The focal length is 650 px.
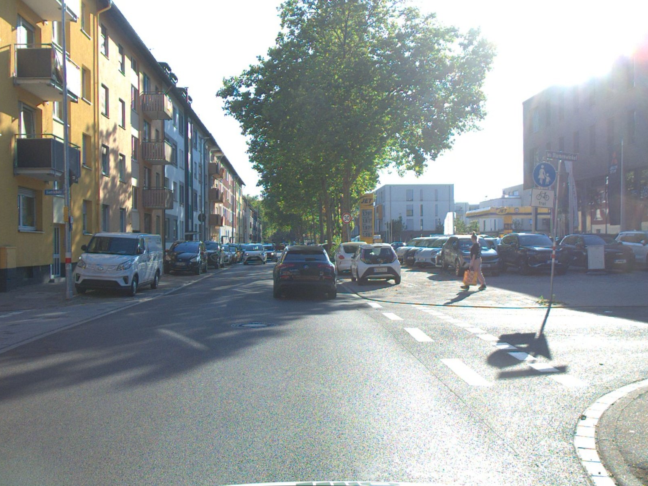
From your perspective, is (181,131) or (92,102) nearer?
(92,102)

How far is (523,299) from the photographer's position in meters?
16.7

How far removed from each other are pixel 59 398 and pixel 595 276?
22001 millimetres

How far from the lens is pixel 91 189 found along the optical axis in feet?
96.1

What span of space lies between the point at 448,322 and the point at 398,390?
577 centimetres

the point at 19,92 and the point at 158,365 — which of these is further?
the point at 19,92

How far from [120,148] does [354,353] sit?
29163 millimetres

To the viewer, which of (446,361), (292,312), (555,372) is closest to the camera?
(555,372)

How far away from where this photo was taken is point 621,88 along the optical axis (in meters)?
40.8

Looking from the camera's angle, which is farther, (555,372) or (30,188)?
(30,188)

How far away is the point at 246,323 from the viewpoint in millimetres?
11914

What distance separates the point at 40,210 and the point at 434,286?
1428cm

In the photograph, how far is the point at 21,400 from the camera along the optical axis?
6424 millimetres

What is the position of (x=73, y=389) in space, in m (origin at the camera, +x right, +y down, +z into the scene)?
(-2.63, 1.46, 6.84)

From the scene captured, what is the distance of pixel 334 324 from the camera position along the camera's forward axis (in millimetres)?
11632

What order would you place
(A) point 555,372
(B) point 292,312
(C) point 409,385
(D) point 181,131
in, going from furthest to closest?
(D) point 181,131, (B) point 292,312, (A) point 555,372, (C) point 409,385

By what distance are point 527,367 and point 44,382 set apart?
5621 millimetres

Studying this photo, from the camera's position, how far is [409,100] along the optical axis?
31.8m

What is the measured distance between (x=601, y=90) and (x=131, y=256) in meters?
35.0

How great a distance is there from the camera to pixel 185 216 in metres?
55.7

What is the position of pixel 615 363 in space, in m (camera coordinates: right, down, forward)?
(3.65, 1.44, 8.25)

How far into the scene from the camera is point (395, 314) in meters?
13.8

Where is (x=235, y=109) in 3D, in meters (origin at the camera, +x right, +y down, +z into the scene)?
(-4.85, -6.93, 35.66)
